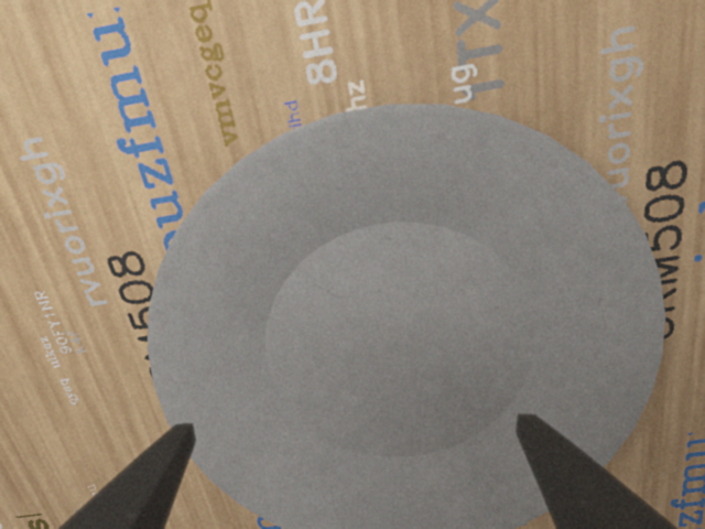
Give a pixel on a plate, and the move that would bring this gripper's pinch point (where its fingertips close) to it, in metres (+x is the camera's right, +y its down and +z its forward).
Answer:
(403, 320), offset (0.020, -0.012, 0.091)

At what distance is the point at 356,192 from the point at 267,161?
0.033 metres

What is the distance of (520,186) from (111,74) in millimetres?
148

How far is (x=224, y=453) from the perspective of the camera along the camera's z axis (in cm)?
20.0

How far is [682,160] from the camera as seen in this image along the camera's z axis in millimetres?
169

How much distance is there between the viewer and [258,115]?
16.5 centimetres

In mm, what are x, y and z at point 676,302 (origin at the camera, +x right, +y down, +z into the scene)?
(134, 16, 189)

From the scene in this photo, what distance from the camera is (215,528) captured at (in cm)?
23.8

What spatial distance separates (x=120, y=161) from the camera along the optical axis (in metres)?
0.171

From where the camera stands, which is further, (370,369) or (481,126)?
(370,369)

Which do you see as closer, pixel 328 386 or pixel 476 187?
pixel 476 187

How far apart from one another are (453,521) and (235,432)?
0.358 ft

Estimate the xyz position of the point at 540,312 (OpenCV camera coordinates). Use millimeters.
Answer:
(76, 19, 186)

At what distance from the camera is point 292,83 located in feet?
0.528

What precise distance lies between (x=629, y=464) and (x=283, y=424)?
0.544 feet

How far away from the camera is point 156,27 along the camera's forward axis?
0.155m

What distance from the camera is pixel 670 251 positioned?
181 millimetres
